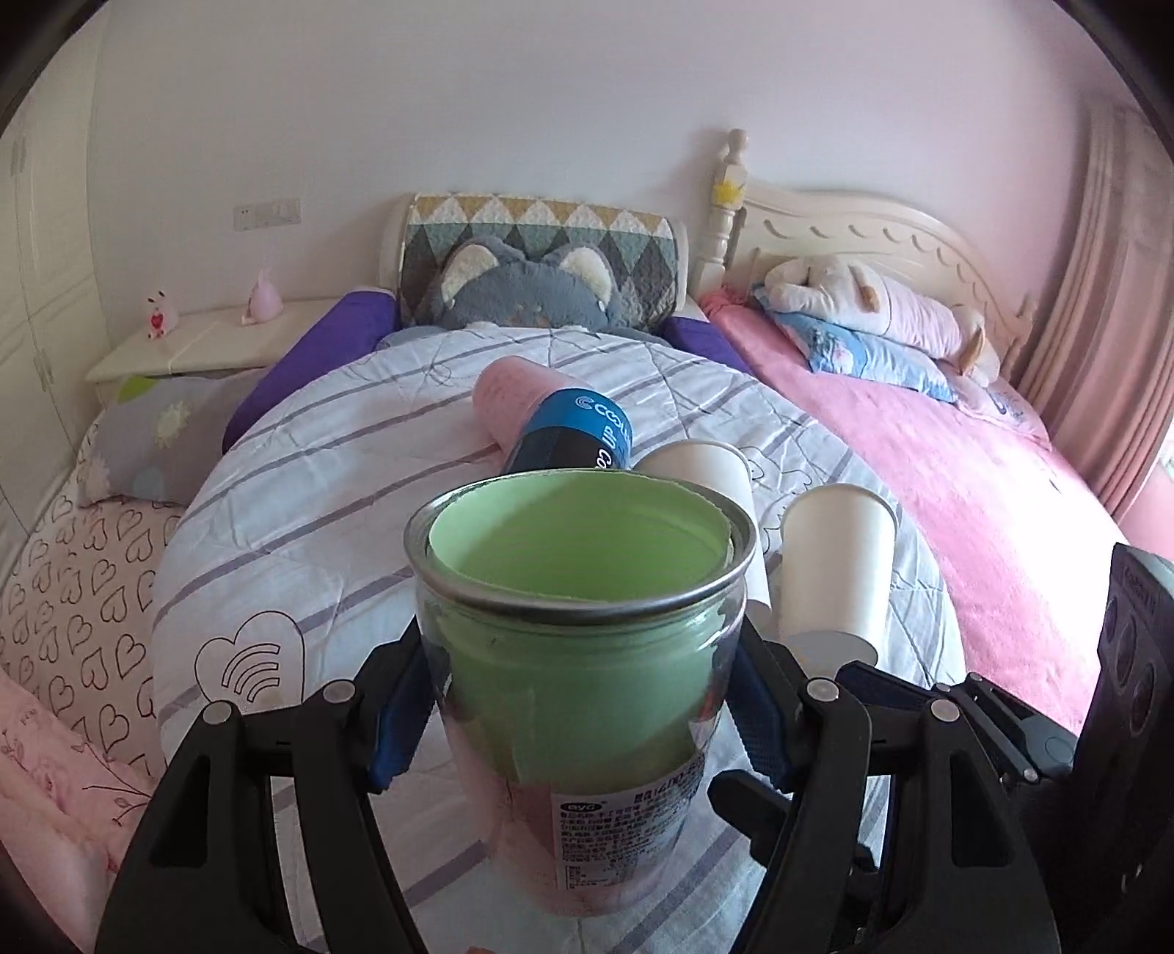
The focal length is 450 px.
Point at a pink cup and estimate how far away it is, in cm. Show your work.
Pixel: (511, 389)
Edge pixels: (482, 423), (547, 367)
Size in the image = √((547 - 482)² + (423 - 367)²) = 86 px
True size ≈ 5.7 cm
Distance = focal length · true size / size in the image = 450 · 5.7 / 86 = 29.8 cm
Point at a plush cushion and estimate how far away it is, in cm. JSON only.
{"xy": [833, 349], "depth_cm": 94.2}
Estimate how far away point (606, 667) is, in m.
0.068
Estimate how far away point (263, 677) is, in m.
0.155
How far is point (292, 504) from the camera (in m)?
0.237
